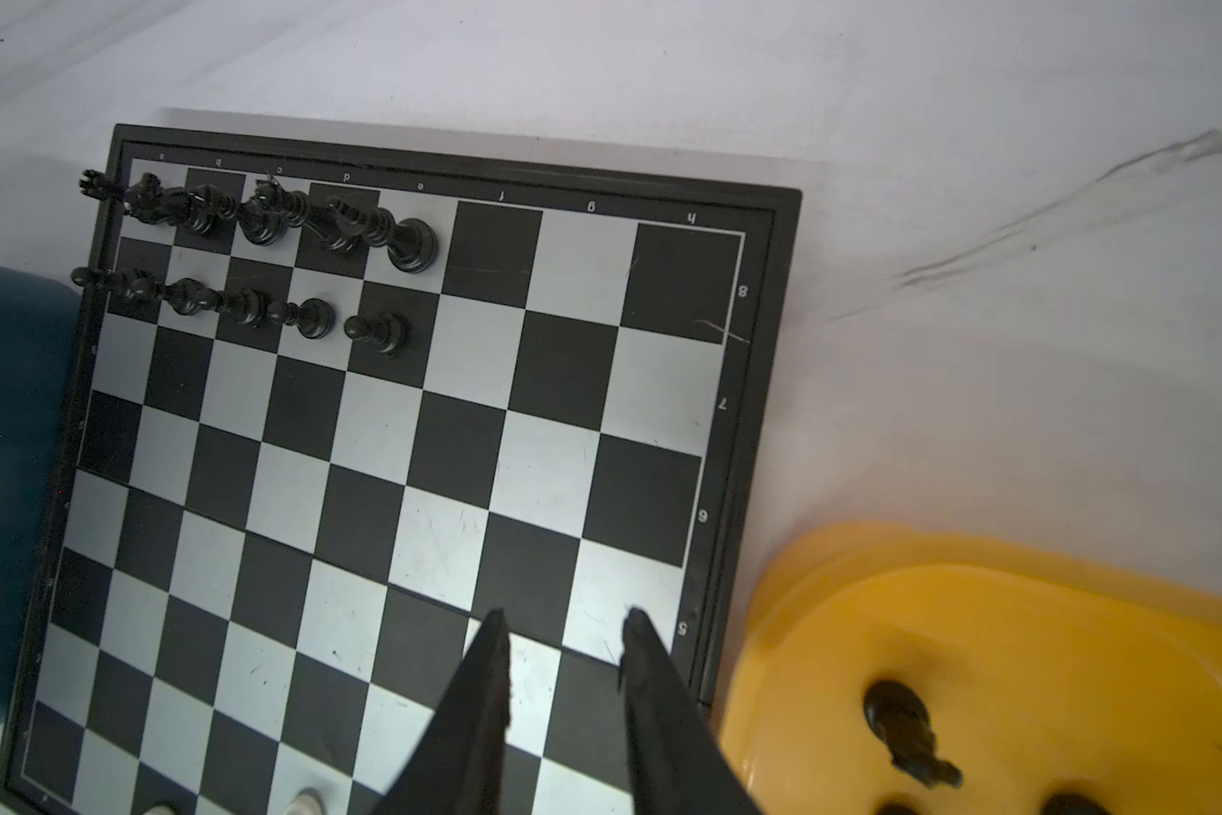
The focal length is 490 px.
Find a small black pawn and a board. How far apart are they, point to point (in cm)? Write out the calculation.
Small black pawn: pixel (379, 330), depth ≈ 18.3 cm
Board: pixel (312, 499), depth ≈ 20.0 cm
Offset across the image ≈ 7.3 cm
Depth offset = 20.0 - 18.3 = 1.7 cm
Total distance = √(offset across the image² + depth offset²) = √(7.3² + 1.7²) = 7.5 cm
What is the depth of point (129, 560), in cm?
22.5
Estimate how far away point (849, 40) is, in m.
0.18
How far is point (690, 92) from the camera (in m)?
0.19
